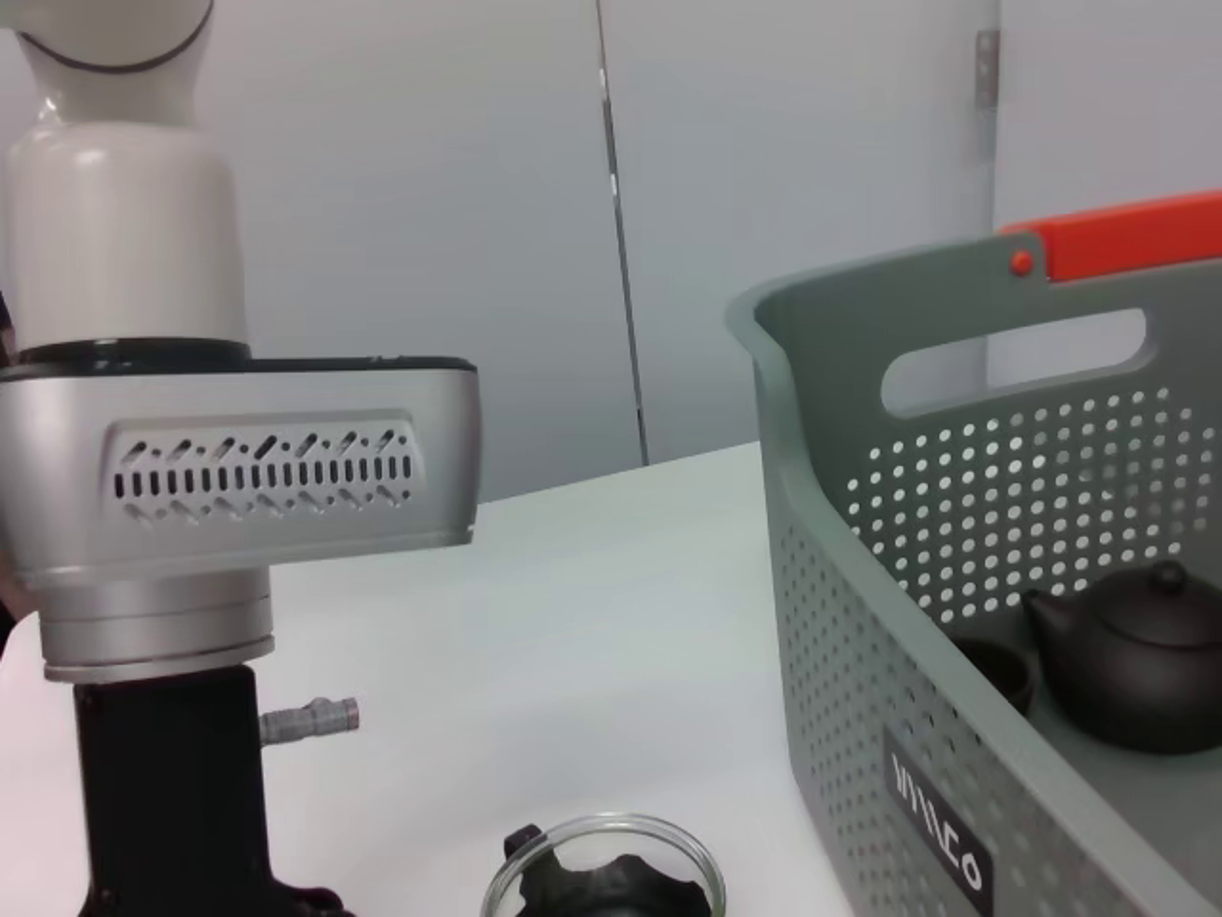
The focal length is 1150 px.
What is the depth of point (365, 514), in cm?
28.9
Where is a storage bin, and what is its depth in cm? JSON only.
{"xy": [898, 631], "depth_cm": 27.6}
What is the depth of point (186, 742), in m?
0.288
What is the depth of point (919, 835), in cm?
30.7
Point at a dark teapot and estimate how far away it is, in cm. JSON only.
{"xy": [1127, 660], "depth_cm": 43.1}
